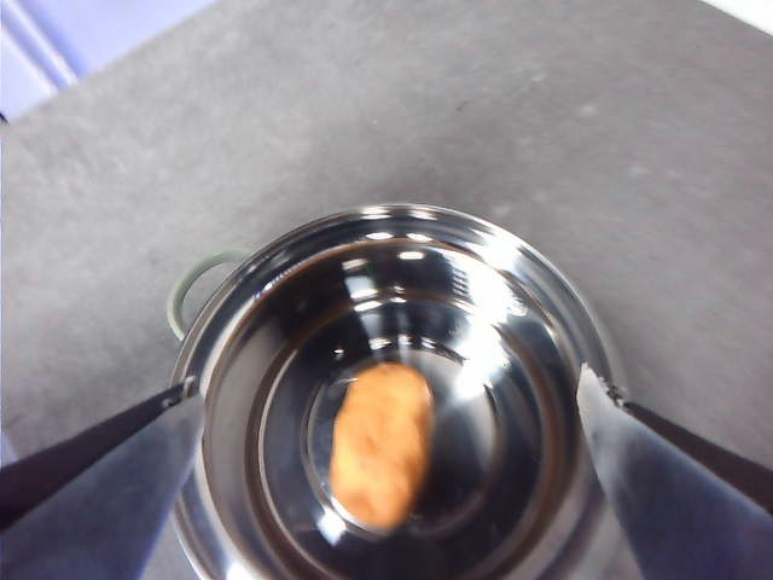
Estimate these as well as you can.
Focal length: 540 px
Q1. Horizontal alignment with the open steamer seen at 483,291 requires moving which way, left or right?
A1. Right, no doubt.

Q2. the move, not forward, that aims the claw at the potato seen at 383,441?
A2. That's 7 millimeters to the left and 115 millimeters down.

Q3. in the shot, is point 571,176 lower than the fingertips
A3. No.

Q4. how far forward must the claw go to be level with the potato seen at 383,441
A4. Around 134 millimeters forward.

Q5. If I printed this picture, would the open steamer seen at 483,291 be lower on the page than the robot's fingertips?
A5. No.

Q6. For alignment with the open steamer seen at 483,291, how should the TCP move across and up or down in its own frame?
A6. To line the gripper up with the open steamer seen at 483,291 in its own frame, it should move 54 millimeters to the right and 49 millimeters down.

